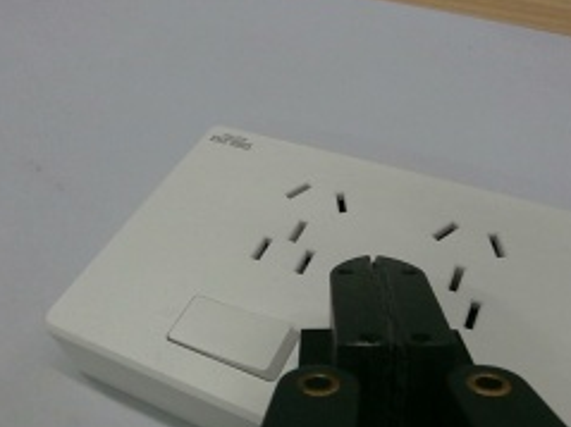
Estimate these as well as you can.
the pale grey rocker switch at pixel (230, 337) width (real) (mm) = 12
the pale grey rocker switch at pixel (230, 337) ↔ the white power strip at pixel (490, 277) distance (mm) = 64
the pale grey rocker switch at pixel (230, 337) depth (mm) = 120
